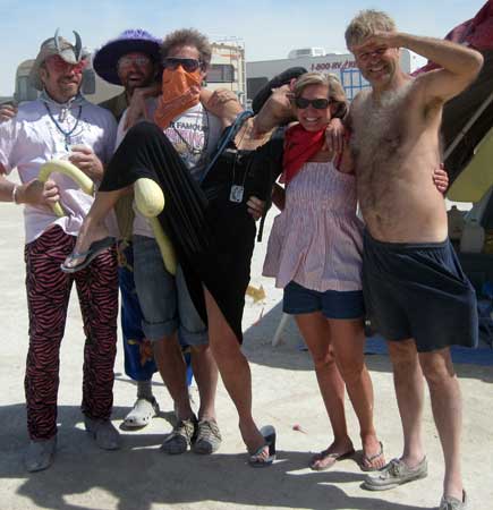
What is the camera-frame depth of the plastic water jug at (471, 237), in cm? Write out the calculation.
Edge pixels: (472, 221), (472, 253)
Physical size across the line of sight ≈ 25.3 cm
Size in the image = 253 − 221 = 32 px
Focal length ≈ 740 px
Distance from the camera = focal length × physical size ÷ size in the image = 740 × 25.3 ÷ 32 = 585.1 cm
